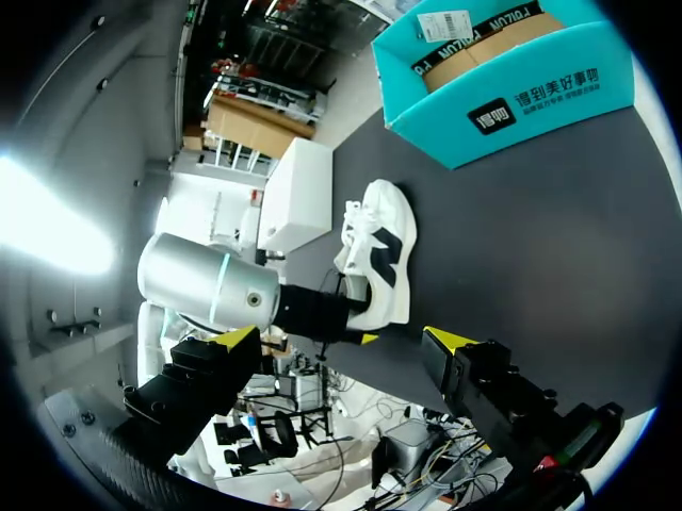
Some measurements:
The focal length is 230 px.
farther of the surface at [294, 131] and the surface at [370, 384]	The surface at [294, 131].
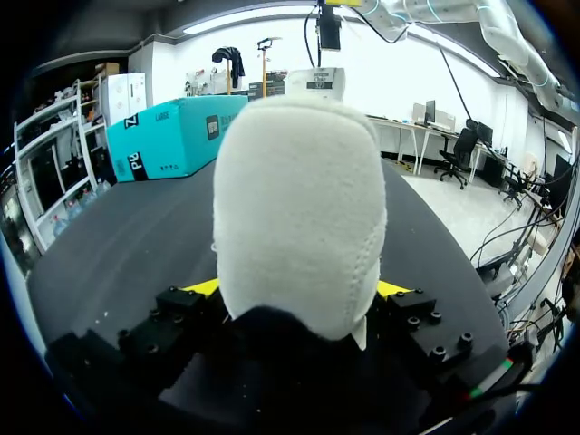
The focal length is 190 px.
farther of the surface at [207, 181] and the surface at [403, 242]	The surface at [207, 181].
